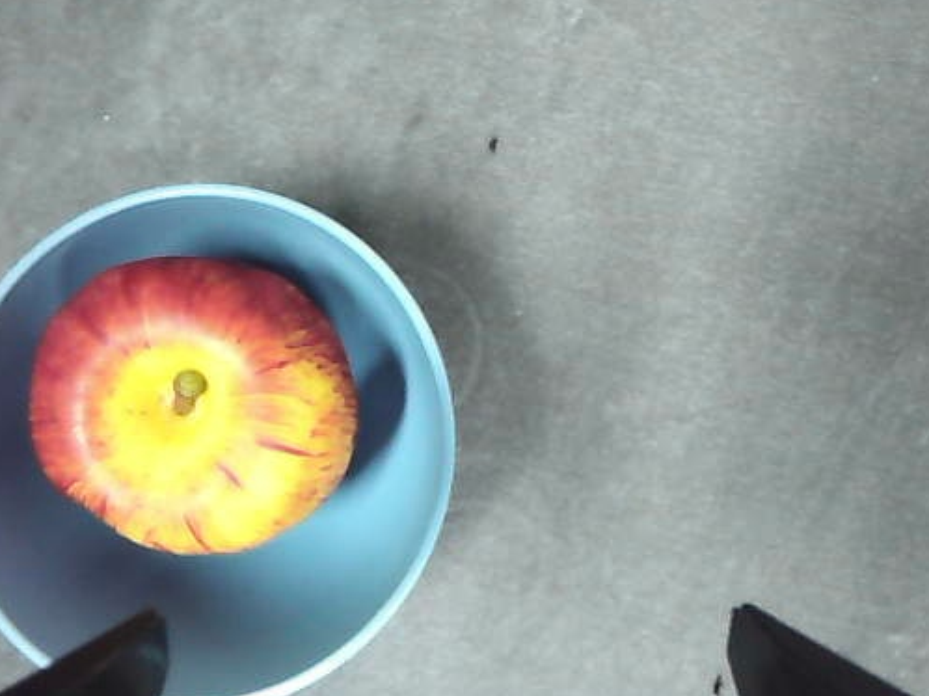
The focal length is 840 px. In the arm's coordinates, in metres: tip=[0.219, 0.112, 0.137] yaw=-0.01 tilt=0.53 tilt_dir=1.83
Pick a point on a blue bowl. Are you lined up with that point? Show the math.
Blue bowl: pixel (306, 631)
Where the gripper would land: (511, 596)
Offset right in the image ≈ -0.047 m
Offset up in the image ≈ -0.007 m
Image right, in the arm's axes = (cos(yaw), sin(yaw)) = (cos(-0.01), sin(-0.01)) = (1.000, -0.010)
Image up, in the arm's axes = (-sin(yaw), cos(yaw)) = (0.010, 1.000)
Move = offset right · image right + offset up · image up = -0.047 · (1.000, -0.010) + (-0.007) · (0.010, 1.000) = (-0.047, -0.007) m
Goal = tip + move = (0.219, 0.112) + (-0.047, -0.007) = (0.172, 0.105) m
Length of the move = √((-0.047)² + (-0.007)²) = 0.048 m
Lined up (within 0.02 m)? 0.048 ≥ 0.02, so no
